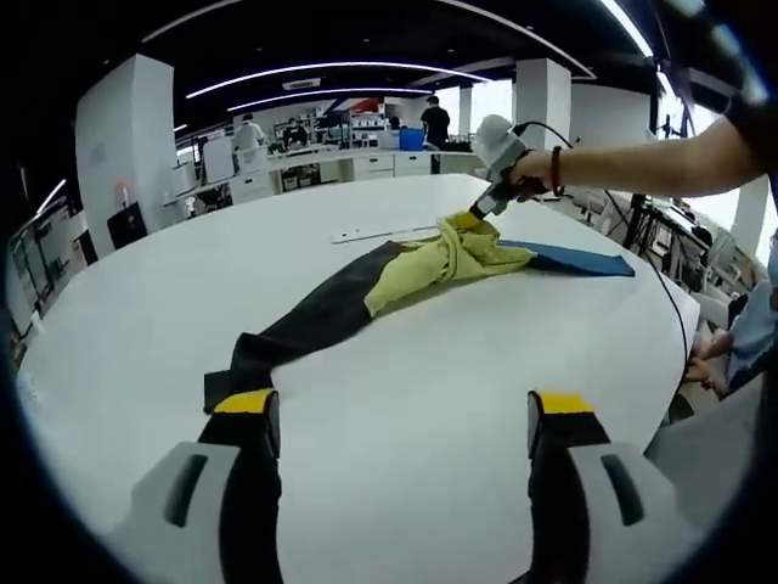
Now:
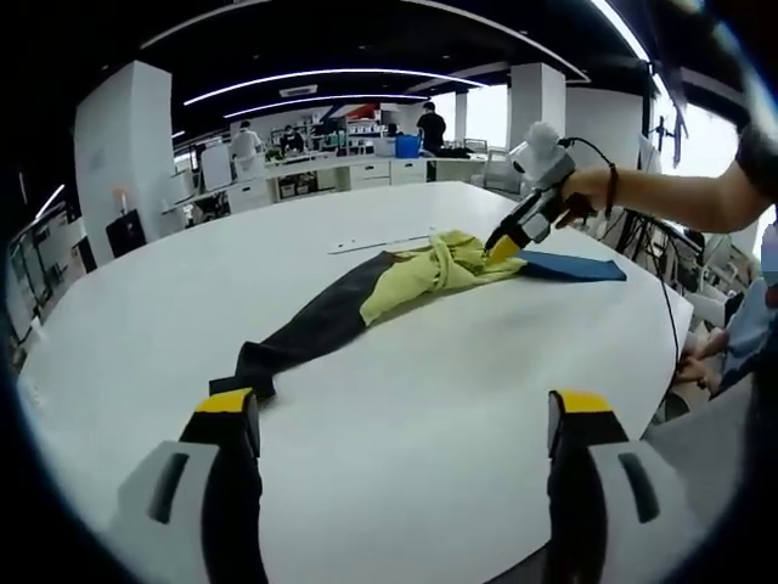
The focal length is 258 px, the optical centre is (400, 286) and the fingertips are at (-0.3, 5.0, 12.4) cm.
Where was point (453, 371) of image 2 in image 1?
[461, 366]
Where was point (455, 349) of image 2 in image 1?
[464, 343]
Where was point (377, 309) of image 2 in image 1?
[382, 299]
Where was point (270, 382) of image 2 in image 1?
[268, 376]
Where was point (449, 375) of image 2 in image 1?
[457, 370]
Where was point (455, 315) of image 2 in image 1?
[462, 307]
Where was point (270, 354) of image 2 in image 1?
[268, 346]
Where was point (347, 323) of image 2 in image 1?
[350, 313]
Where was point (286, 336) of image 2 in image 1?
[286, 327]
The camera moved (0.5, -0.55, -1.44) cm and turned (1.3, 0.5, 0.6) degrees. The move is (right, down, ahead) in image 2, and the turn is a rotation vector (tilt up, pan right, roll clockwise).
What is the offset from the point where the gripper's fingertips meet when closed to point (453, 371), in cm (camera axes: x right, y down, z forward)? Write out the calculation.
Match in image 1: (461, 366)
Lens distortion: small
Without the rotation = (461, 366) rotated by (-1.3, -0.5, -0.6) degrees = (460, 372)
Shift in x = 460 - 453 = 7 px, too small to triangulate
Estimated depth ≈ 27.5 cm
Right of the camera ≈ 5.9 cm
Down from the camera ≈ 9.5 cm
From the fingertips = (right, down, depth) - fingertips = (5.9, 9.5, 27.5) - (-0.3, 5.0, 12.4) = (6.2, 4.5, 15.1) cm
Would the fingertips close on that exact spot? no
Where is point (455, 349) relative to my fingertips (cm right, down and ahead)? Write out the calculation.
Match in image 1: (464, 343)
Lens distortion: small
Without the rotation = (464, 343) rotated by (-1.3, -0.5, -0.6) degrees = (463, 348)
Shift in x = 463 - 455 = 8 px, too small to triangulate
Estimated depth ≈ 30.3 cm
Right of the camera ≈ 6.7 cm
Down from the camera ≈ 7.7 cm
From the fingertips = (right, down, depth) - fingertips = (6.7, 7.7, 30.3) - (-0.3, 5.0, 12.4) = (7.0, 2.7, 17.9) cm
Would the fingertips close on that exact spot? no
